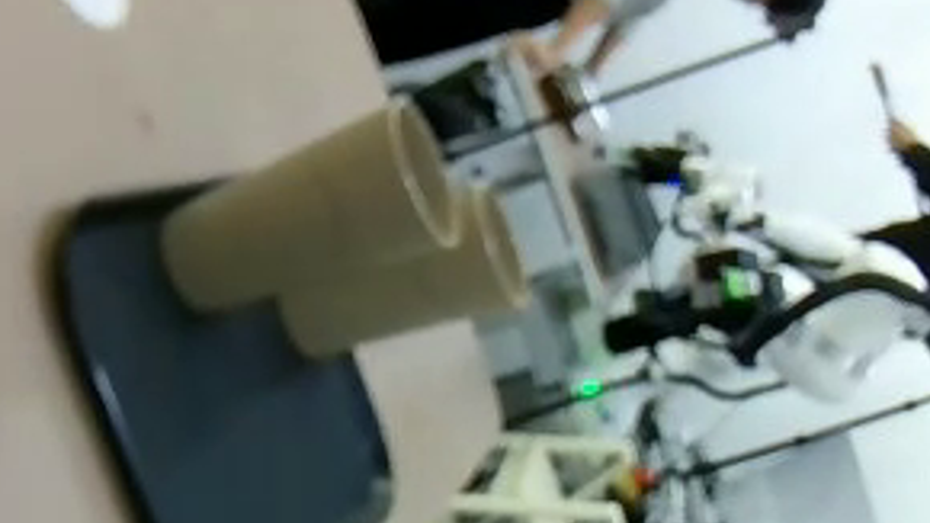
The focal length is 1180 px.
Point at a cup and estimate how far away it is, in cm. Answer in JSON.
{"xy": [367, 197], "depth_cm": 61.8}
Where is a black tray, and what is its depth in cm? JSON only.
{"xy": [251, 457], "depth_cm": 70.6}
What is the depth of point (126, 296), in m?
0.628
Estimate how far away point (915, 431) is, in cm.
265.6
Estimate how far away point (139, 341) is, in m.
0.629
